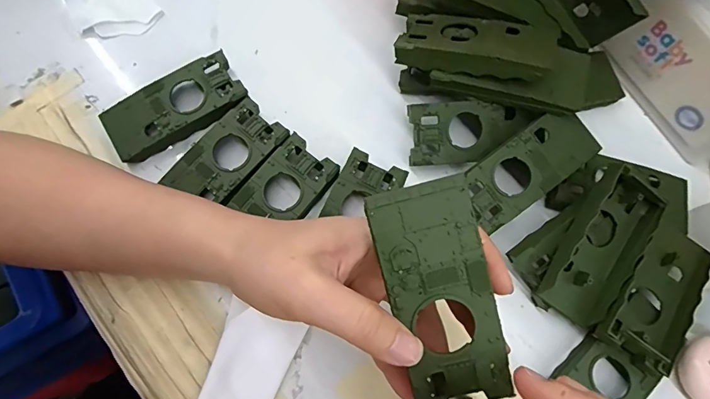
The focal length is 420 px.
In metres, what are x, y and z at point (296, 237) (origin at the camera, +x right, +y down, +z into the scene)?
(-0.028, 0.018, 0.197)

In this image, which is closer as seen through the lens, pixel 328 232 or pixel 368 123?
pixel 328 232

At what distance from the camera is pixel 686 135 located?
34.4cm

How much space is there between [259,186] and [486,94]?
0.177 metres

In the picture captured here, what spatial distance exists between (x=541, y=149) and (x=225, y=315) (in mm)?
252

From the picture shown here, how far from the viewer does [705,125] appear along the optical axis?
330mm

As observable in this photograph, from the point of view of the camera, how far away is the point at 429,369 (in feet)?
0.626

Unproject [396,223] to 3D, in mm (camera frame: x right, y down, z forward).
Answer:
(18, 11, 185)

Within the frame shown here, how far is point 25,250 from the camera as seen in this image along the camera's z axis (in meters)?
0.246

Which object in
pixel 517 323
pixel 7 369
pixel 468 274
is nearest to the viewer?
pixel 468 274

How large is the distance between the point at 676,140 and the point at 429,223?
28.7cm

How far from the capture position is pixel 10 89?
321 mm

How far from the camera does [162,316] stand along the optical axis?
274 mm

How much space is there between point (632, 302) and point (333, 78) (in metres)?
0.284

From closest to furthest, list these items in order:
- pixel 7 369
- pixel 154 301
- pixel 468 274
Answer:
pixel 468 274
pixel 154 301
pixel 7 369

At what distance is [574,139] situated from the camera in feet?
1.007

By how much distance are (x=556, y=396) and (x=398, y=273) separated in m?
0.080

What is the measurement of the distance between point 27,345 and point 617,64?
55.5cm

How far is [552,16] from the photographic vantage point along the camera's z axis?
1.099ft

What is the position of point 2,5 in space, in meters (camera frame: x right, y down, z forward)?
(-0.292, -0.161, 0.338)

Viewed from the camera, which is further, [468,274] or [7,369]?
[7,369]

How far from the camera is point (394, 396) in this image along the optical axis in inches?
11.00

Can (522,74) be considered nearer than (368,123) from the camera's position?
Yes
